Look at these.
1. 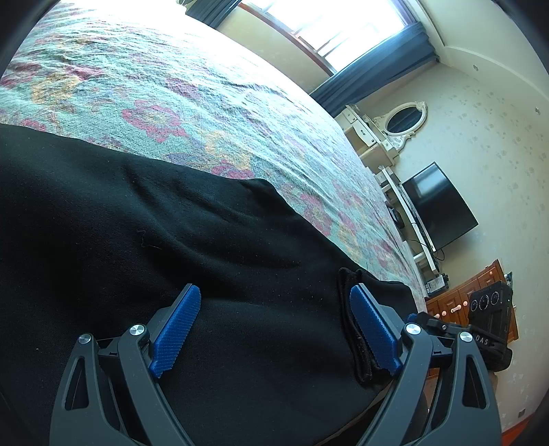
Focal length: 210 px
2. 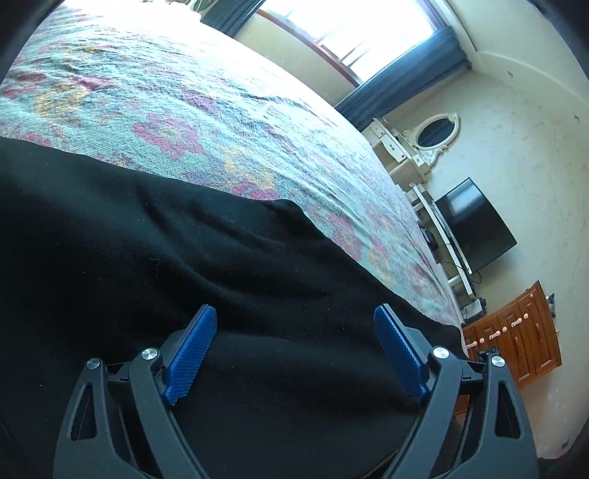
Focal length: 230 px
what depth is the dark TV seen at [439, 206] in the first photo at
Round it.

1.5 metres

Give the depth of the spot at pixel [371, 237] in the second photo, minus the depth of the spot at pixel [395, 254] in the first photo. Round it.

-0.2 metres

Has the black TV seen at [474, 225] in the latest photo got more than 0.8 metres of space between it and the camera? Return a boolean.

true

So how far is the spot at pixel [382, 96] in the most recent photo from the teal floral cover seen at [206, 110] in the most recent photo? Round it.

3.2 metres

